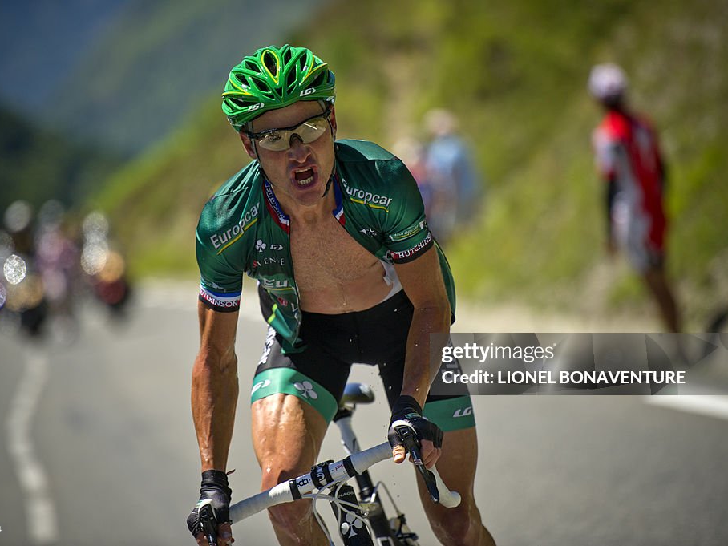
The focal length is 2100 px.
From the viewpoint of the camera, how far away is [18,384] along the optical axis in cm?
2939

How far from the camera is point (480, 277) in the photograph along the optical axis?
29.8m

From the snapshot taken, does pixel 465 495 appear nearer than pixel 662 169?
Yes

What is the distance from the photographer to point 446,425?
773cm

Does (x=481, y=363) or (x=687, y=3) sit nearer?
(x=481, y=363)

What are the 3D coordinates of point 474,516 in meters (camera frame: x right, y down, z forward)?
(0.39, 0.87, 7.54)

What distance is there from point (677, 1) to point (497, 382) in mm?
14434

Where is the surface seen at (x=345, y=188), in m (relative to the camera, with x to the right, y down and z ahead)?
(-0.07, -0.30, 7.34)

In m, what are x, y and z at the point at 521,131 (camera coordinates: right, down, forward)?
(2.98, -2.67, 39.90)

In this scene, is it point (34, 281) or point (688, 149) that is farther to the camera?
point (34, 281)

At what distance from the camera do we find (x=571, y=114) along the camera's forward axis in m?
34.4

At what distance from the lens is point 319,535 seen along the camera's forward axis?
7.26m

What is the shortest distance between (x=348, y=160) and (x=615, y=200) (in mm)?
11071

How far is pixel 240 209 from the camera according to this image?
24.1 ft

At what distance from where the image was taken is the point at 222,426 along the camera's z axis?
724 cm

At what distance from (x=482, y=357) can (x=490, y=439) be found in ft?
17.3

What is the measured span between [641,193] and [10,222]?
22622 mm

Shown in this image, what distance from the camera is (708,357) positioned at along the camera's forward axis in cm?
1721

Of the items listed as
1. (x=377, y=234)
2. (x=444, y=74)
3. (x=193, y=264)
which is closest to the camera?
(x=377, y=234)

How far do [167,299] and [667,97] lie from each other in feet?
74.7

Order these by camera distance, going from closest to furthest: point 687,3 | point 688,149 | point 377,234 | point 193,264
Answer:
point 377,234, point 688,149, point 687,3, point 193,264

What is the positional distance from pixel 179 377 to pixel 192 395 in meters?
18.6

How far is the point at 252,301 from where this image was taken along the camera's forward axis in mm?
39049
